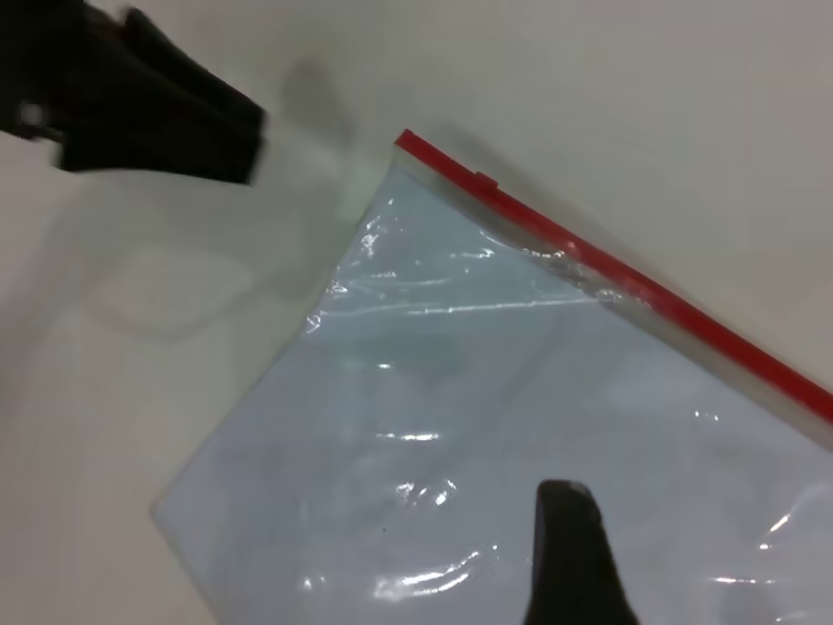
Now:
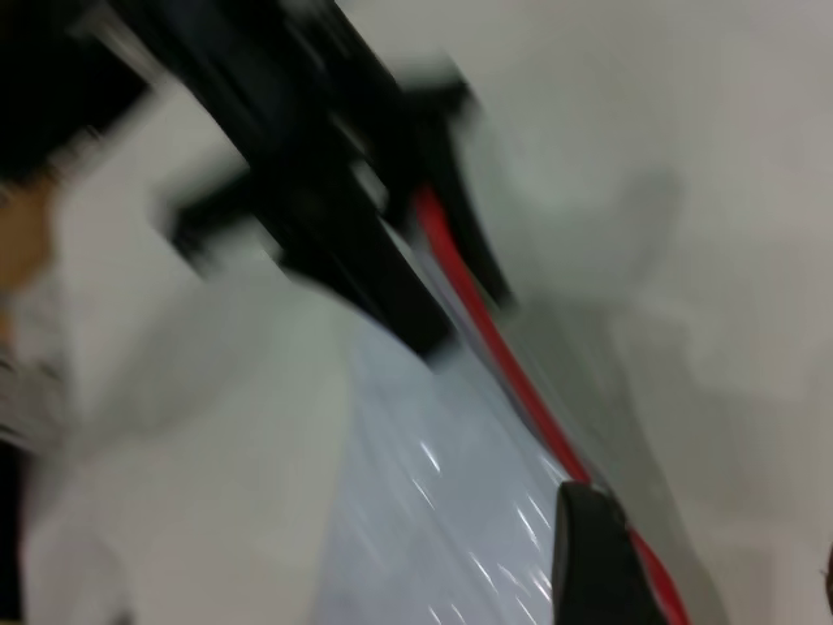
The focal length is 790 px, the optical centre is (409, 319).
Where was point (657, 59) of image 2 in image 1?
out of view
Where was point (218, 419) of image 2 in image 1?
[42, 499]
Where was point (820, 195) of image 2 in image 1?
[608, 67]
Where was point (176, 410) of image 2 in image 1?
out of view
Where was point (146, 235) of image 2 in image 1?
out of view
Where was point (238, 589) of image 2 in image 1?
out of view
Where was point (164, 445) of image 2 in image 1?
out of view
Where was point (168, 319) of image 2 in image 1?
out of view
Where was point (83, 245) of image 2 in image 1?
out of view
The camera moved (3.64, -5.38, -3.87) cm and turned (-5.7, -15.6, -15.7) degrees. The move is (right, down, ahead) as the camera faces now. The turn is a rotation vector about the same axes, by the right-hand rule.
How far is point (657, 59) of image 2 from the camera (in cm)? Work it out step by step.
In image 1: out of view, so can't triangulate
Depth ≈ 43.7 cm
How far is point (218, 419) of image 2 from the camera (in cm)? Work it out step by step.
In image 1: (42, 499)
Lens distortion: small
Without the rotation = (42, 499) rotated by (5.7, 15.6, 15.7) degrees = (259, 339)
Disparity in y = 339 − 419 = -80 px
Pixels from centre = 339 − 319 = 20 px
Depth = (focal length × move down − pixels from centre × move ahead) / disparity = (790 × (-5.38) − 20 × (-3.87)) / (-80) = (-4250.2 − (-77.4)) / (-80) = -4172.8 / (-80) = 52.2 cm
